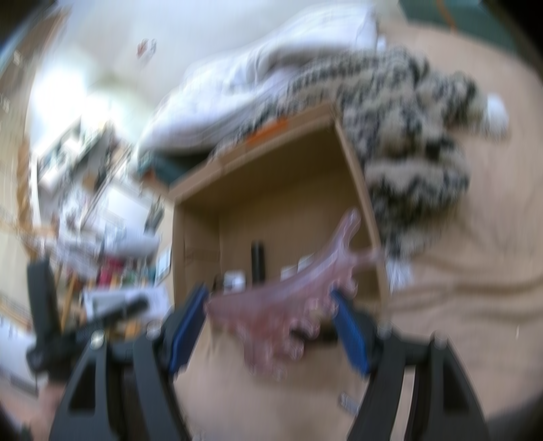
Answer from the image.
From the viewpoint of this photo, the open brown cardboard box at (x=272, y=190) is 0.32 m away.
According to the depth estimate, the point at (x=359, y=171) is 0.20 m from the camera.
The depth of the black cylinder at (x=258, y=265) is 0.32 m.
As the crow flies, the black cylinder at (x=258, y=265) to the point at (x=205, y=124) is 0.46 m.
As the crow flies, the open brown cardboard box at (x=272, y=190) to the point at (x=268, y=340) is 0.26 m.
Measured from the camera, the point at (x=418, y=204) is 0.19 m away.
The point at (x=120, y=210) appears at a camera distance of 2.18 m.
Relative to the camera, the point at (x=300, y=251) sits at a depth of 0.29 m.
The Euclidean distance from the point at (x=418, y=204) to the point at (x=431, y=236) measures 0.05 m.
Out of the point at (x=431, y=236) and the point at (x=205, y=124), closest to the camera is the point at (x=431, y=236).
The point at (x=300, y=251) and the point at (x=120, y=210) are 2.75 m apart.
